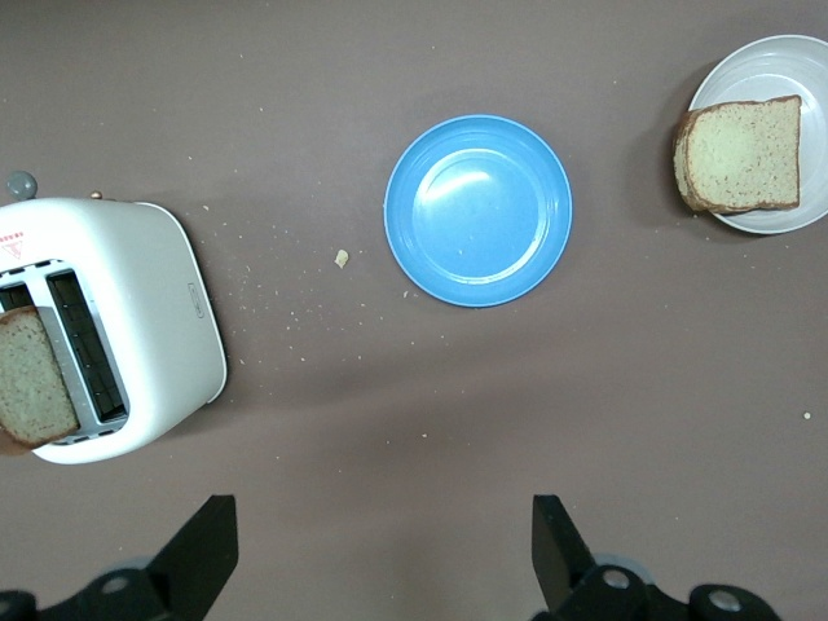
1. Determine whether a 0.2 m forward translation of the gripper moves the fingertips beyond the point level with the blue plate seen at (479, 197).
Nope.
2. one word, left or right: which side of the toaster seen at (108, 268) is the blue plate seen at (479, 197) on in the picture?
right
